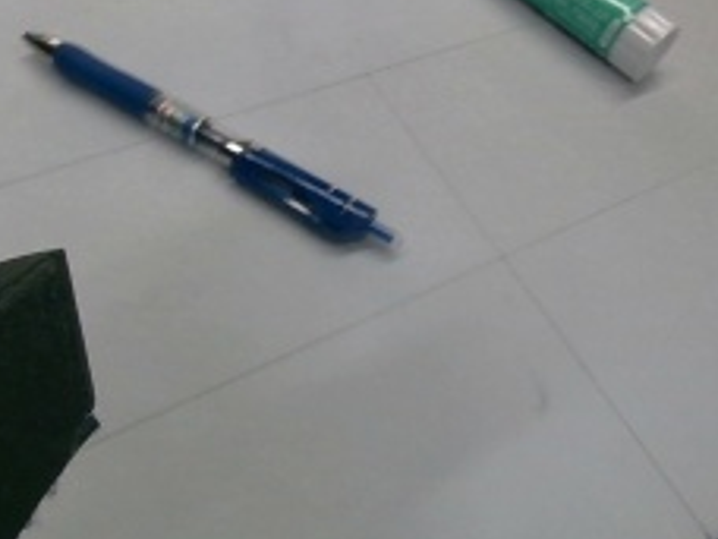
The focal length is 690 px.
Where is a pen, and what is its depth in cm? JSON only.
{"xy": [218, 137], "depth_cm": 22.8}
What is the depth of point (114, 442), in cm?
18.4
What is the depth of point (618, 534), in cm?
19.4
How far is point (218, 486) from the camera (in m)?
0.18
